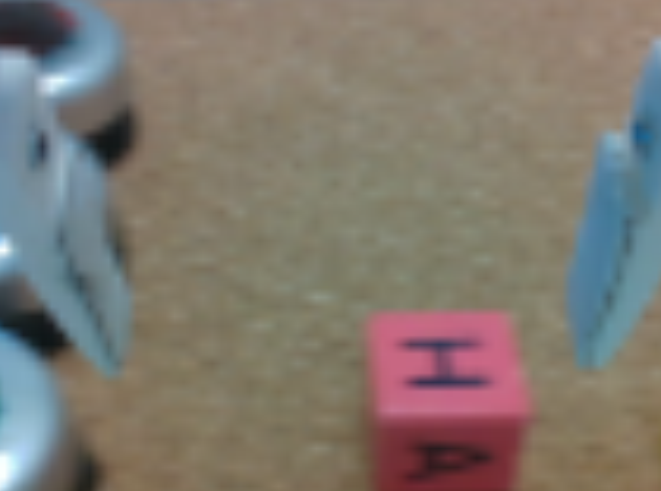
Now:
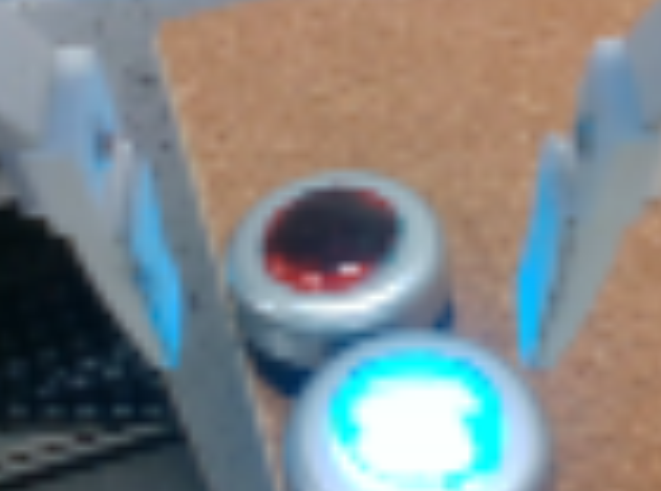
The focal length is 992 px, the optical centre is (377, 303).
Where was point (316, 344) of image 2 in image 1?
out of view
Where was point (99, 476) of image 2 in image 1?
hidden
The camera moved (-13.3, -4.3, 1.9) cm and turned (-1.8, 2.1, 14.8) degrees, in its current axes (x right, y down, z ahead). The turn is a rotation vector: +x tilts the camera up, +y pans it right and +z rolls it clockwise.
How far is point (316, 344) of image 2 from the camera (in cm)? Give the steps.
In image 1: out of view, so can't triangulate
Estimated depth ~ 28.3 cm
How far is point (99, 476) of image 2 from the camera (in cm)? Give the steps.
In image 1: hidden, so can't triangulate
Estimated depth ~ 188.5 cm
